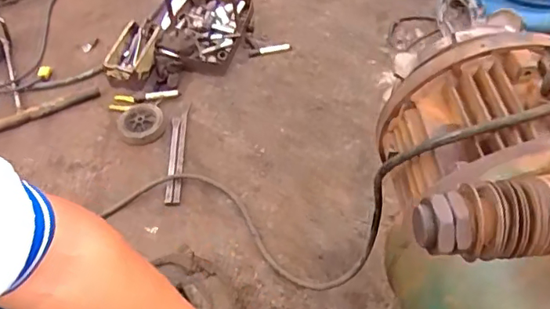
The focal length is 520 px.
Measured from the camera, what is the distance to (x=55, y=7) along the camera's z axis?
6.082 feet

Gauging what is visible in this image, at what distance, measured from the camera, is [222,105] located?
1.46 m

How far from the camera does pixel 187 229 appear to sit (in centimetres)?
122.2

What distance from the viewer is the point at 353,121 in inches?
54.75

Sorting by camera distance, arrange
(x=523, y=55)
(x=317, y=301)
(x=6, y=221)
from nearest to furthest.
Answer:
1. (x=6, y=221)
2. (x=523, y=55)
3. (x=317, y=301)

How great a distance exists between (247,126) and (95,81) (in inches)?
19.53

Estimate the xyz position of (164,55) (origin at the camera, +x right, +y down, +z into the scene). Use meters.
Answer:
(-0.323, -0.291, 1.526)

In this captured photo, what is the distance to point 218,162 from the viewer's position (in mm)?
1298

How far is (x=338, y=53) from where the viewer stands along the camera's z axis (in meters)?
1.54

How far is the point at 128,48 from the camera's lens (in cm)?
157.5

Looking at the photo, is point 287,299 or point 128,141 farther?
point 128,141

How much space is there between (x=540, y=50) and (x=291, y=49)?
0.95 meters

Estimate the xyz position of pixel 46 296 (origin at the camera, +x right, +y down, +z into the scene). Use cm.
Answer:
(-17.8, 11.0, 40.6)

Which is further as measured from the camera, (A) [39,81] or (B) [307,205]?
(A) [39,81]

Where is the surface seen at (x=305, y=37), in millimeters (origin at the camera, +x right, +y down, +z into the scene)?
(91, -353, 1566)

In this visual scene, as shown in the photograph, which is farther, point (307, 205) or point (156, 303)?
point (307, 205)

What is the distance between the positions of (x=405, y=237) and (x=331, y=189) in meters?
0.64

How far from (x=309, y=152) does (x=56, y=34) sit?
96.7cm

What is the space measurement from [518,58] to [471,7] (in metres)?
0.70

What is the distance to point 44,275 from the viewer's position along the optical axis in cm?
39.6

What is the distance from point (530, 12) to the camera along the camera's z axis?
1304 mm

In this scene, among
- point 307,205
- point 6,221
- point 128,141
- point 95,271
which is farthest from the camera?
point 128,141

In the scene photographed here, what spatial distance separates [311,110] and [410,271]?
0.83m
